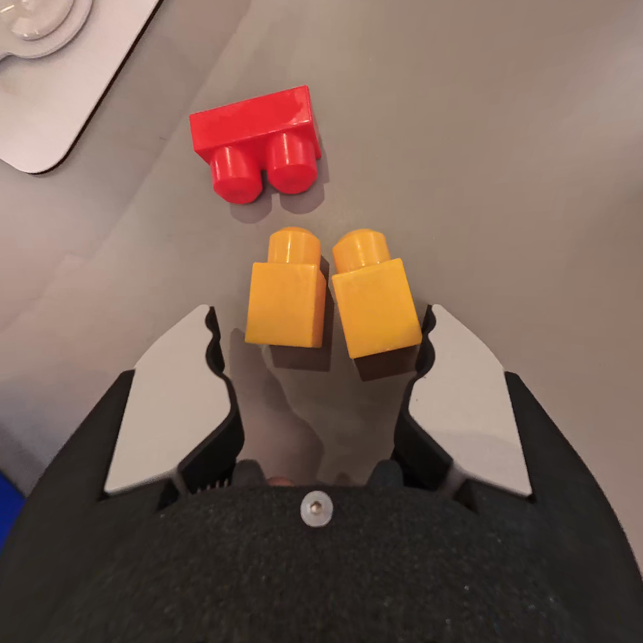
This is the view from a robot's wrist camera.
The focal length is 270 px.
Question: Need the closer of the spot at pixel (390, 201) and the spot at pixel (31, 0) to the camera.
Answer: the spot at pixel (390, 201)

Question: what depth is the spot at pixel (107, 58) at
Answer: about 190 mm

Question: Is the spot at pixel (181, 72) nearer than 80 mm to the camera or not?
Answer: no

Question: How far from the camera would you say the spot at pixel (503, 384) is?
Answer: about 79 mm

Question: how about the spot at pixel (593, 563), is it farther than 20 mm from the camera
Answer: yes

